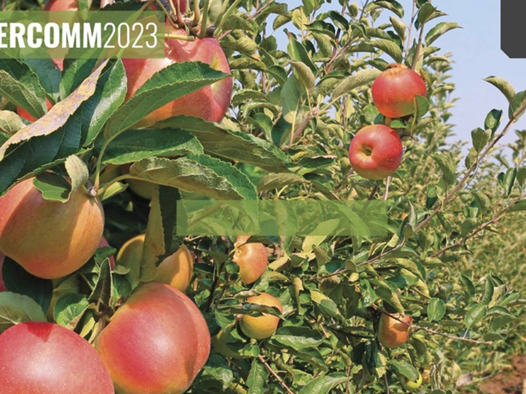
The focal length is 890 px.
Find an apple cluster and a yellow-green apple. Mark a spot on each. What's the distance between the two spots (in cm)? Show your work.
Apple cluster: at (383, 138), depth: about 94.2 cm
Yellow-green apple: at (155, 344), depth: about 63.1 cm
Gap across the image: about 26.2 cm
Depth gap = 94.2 - 63.1 = 31.1 cm
Total distance = sqrt(gap across the image^2 + depth gap^2) = sqrt(26.2^2 + 31.1^2) = 40.7 cm
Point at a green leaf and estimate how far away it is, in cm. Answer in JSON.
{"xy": [30, 148], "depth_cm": 58.9}
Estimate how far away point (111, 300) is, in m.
0.644
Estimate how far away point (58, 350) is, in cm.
59.4
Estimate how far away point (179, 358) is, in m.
0.643
